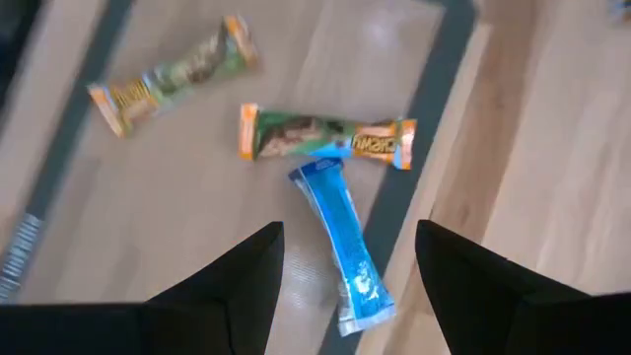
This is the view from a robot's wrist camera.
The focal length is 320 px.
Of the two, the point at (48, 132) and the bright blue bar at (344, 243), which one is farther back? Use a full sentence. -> Of the two, the point at (48, 132) and the bright blue bar at (344, 243), the farther is the point at (48, 132).
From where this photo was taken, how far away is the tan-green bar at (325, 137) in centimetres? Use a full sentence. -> The camera depth at the tan-green bar at (325, 137) is 23.9 centimetres.
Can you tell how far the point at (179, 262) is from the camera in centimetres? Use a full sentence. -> The point at (179, 262) is at a depth of 25.2 centimetres.
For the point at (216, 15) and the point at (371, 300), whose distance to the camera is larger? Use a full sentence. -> Out of the point at (216, 15) and the point at (371, 300), the one further from the camera is the point at (216, 15).
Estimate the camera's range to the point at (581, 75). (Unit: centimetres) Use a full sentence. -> Measured from the camera, the point at (581, 75) is 24.6 centimetres away.
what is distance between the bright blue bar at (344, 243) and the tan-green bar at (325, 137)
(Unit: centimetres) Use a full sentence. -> A string stretched from the bright blue bar at (344, 243) to the tan-green bar at (325, 137) would measure 7.8 centimetres.
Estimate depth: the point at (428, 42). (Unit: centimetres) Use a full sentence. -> The camera depth at the point at (428, 42) is 25.4 centimetres.
